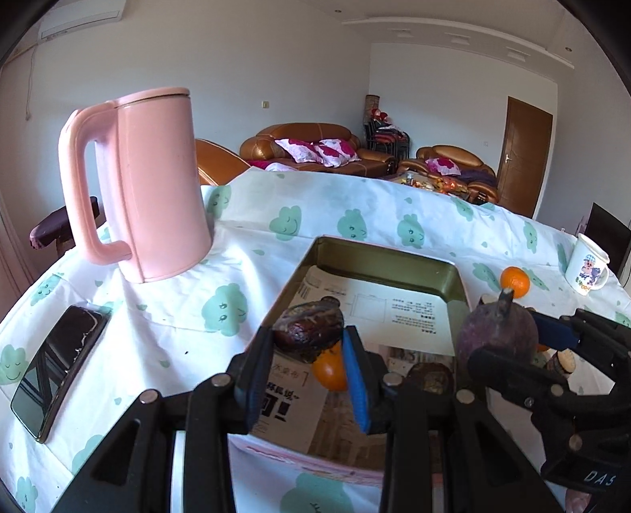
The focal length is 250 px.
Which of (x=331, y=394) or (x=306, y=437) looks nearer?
(x=306, y=437)

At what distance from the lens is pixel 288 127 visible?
2561 millimetres

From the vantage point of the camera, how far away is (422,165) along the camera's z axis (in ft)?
10.120

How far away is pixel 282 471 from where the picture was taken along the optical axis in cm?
10.0

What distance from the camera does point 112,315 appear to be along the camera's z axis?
0.596ft

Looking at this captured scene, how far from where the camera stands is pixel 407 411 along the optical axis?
0.059 m

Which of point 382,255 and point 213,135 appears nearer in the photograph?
point 382,255

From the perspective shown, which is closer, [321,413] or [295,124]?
[321,413]

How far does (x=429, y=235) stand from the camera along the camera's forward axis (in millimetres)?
352

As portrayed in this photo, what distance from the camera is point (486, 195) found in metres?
2.629

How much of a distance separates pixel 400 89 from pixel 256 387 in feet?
15.738

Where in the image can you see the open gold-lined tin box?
(454, 277)

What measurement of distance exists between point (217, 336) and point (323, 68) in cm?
382.0

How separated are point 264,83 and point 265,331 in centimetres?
299.1

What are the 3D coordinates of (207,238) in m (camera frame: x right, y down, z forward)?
(-0.141, -0.025, 0.301)

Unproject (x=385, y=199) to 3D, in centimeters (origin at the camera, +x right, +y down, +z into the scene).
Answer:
(11.1, -9.1, 37.1)

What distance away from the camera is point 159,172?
0.675 feet

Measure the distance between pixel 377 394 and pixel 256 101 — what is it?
2.924 metres

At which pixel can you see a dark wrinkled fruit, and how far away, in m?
(308, 330), 0.107 m
